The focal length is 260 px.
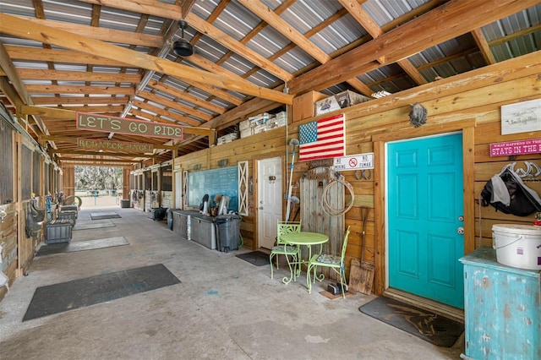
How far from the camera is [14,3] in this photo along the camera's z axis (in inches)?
129

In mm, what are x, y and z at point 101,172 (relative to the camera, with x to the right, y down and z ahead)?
(-16460, -698, 25281)

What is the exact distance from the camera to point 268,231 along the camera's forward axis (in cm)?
562

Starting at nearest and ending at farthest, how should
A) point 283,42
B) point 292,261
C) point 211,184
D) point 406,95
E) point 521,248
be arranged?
point 521,248 < point 406,95 < point 283,42 < point 292,261 < point 211,184

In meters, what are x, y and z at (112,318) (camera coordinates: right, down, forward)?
(-1.75, 1.52, 2.87)

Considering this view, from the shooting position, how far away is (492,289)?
201 centimetres

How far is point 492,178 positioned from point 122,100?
8365 millimetres

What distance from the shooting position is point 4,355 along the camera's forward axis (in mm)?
2236

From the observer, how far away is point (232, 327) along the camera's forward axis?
265 centimetres

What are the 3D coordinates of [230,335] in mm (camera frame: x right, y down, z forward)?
(-389, 1501, 2520)

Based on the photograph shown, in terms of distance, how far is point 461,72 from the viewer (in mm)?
3660

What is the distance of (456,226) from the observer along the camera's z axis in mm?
2873

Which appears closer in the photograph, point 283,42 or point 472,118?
point 472,118

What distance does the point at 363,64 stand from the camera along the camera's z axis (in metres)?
3.56

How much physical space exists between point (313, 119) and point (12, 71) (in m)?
5.23

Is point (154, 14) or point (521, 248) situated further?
point (154, 14)

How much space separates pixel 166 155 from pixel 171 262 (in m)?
9.68

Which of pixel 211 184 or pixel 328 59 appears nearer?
pixel 328 59

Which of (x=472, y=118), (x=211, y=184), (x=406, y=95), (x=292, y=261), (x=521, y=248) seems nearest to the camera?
(x=521, y=248)

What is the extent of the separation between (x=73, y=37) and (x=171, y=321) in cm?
329

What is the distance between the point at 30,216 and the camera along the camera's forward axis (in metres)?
4.71

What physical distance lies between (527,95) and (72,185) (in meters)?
23.6

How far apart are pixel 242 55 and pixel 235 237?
12.0ft
